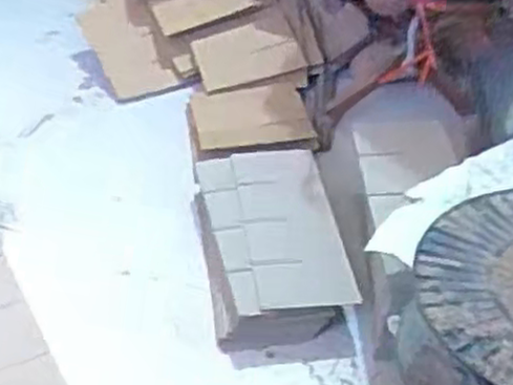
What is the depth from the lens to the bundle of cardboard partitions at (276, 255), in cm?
113.7
